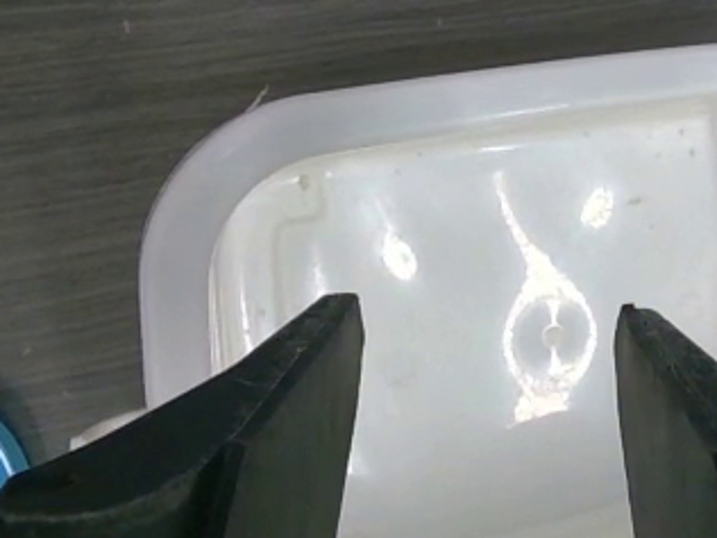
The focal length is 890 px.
### Compute the depth of the spot at [94, 293] in camera coordinates.
37.3 centimetres

### For the log: distance between the spot at [57, 484] and the spot at [216, 10]?
31.6 centimetres

### How far into the scene is the spot at [216, 10], counting from the camera?
36.6 centimetres

### How far back from the lens is the spot at [409, 368]?
40.2 centimetres

### I need to know which of the spot at [57, 484] and the spot at [686, 282] is farther from the camera.
the spot at [686, 282]

